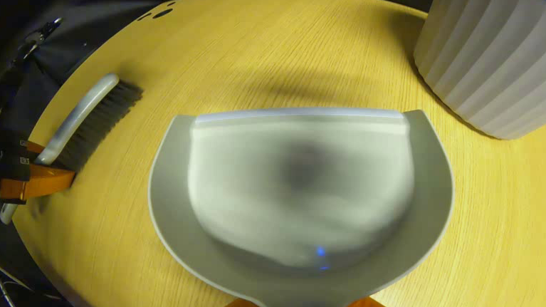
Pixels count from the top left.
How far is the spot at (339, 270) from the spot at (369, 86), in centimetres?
Around 18.1 centimetres.

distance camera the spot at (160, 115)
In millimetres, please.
Around 211 millimetres.

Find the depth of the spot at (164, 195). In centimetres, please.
Around 14.8 centimetres.

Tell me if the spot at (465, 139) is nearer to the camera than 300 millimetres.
Yes.

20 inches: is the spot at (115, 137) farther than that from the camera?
No.

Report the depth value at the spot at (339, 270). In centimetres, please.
Around 12.4 centimetres.

